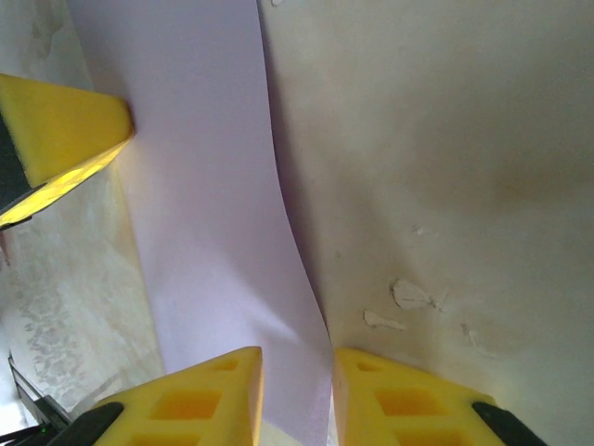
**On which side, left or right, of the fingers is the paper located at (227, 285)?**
Left.

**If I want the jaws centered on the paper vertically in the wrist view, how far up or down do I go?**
Up: 0.3 centimetres.

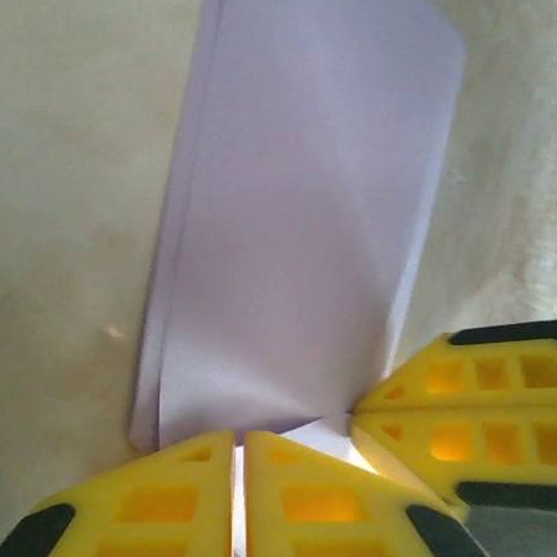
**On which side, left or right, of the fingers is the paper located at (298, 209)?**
Right.

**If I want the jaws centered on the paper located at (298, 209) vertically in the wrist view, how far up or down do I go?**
Up: 3.8 centimetres.

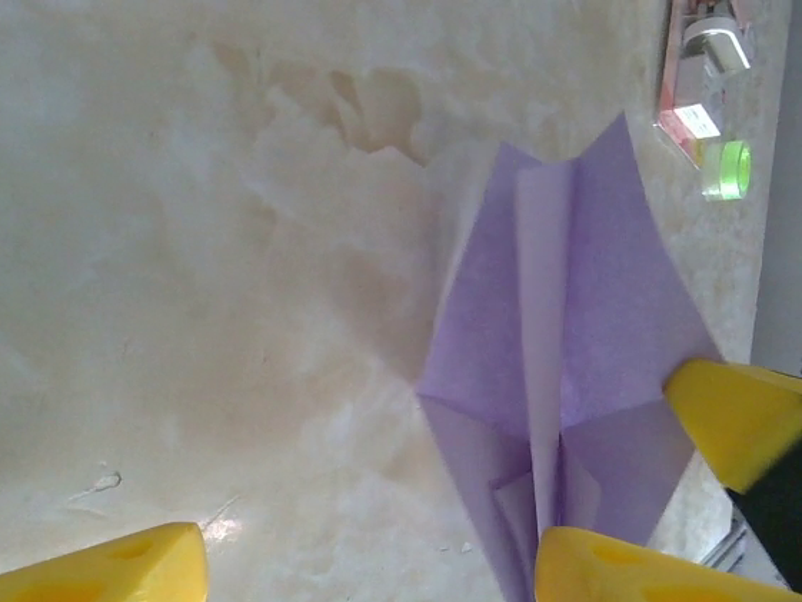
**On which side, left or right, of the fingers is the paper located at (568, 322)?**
Right.

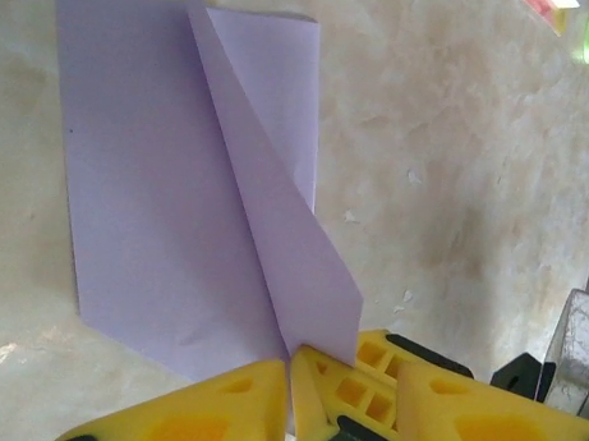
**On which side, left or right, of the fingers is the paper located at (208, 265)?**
Left.

